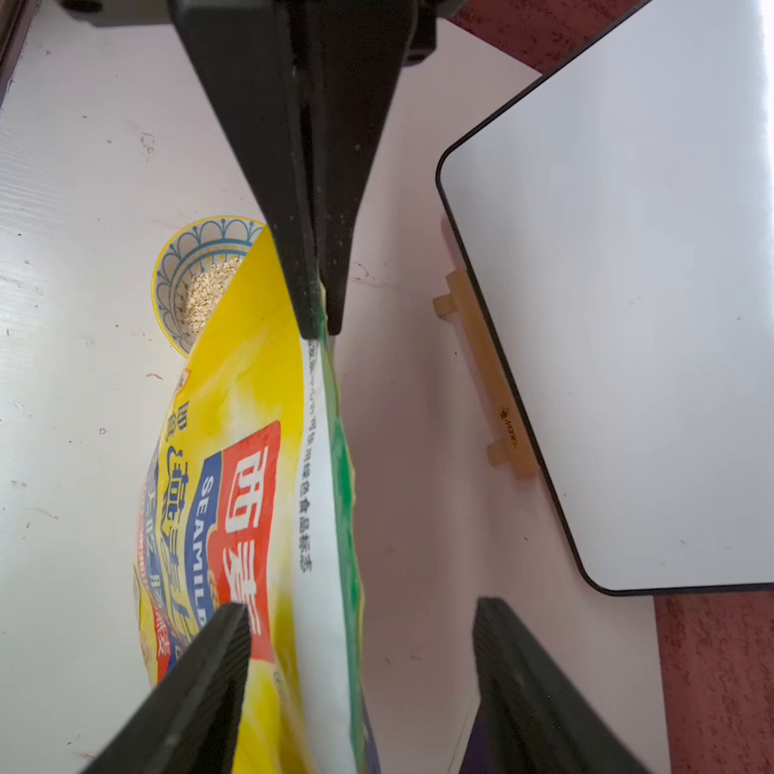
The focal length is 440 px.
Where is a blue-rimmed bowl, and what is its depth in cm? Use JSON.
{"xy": [216, 240], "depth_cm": 34.6}
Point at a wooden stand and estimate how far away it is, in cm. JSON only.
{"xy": [461, 302], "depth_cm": 41.8}
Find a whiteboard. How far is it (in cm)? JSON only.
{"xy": [714, 208], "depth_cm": 31.4}
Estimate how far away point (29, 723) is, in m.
0.27
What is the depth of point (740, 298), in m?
0.31
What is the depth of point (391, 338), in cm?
43.8
